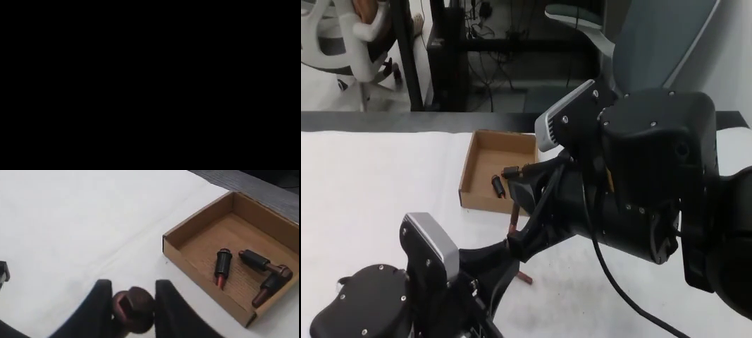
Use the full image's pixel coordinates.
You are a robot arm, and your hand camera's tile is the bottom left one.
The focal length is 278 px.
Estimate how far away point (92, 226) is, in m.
0.465
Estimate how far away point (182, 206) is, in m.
0.489
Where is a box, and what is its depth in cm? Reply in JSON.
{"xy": [201, 262], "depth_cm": 40.0}
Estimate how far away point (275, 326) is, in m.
0.335
